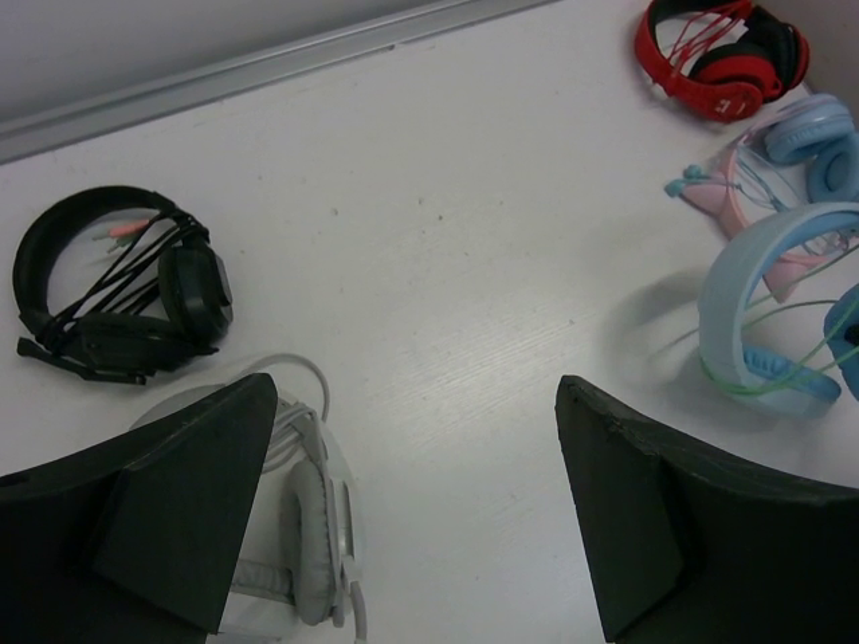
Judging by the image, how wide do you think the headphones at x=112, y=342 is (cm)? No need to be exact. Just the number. 18
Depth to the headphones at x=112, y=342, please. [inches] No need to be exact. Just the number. 16
